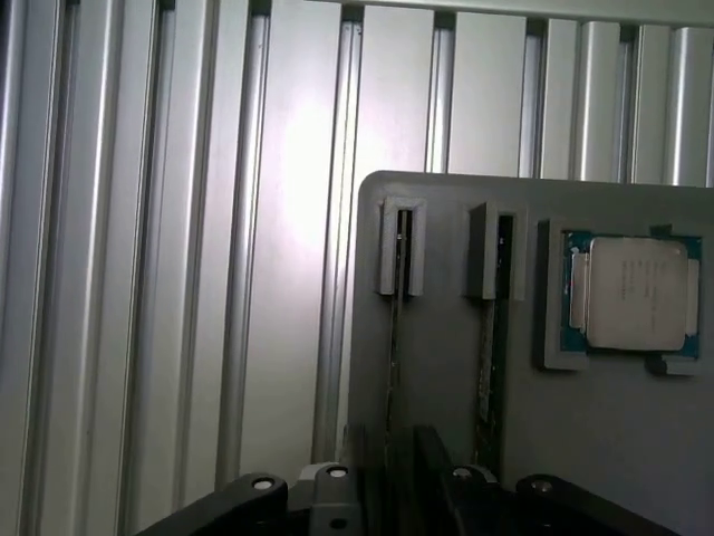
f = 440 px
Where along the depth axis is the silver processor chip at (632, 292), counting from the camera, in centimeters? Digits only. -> 16.4
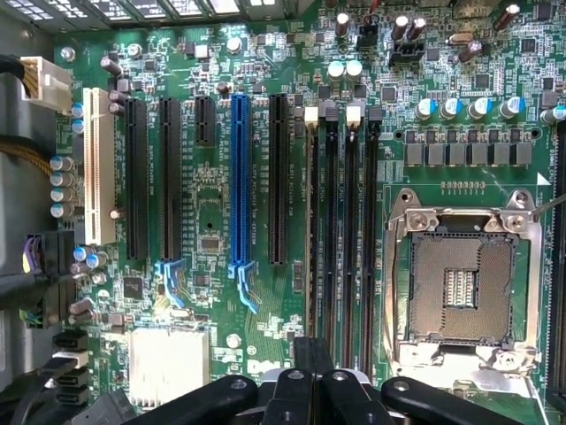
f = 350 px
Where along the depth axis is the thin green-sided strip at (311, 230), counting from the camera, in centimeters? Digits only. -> 18.9
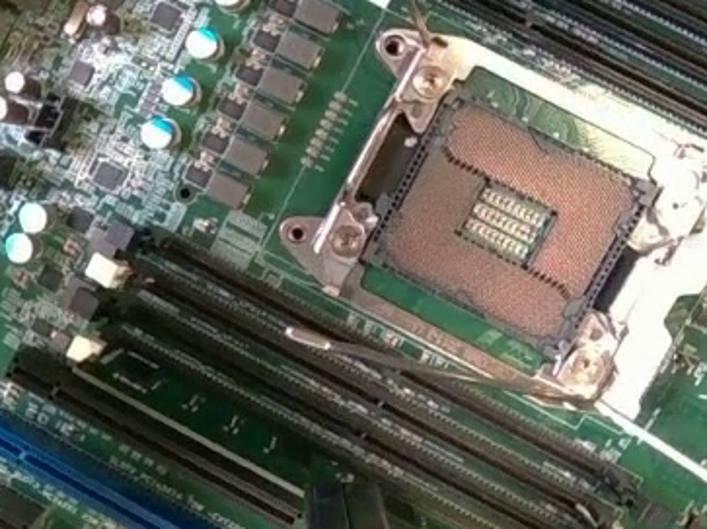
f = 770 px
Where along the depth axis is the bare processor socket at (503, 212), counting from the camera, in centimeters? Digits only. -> 20.8
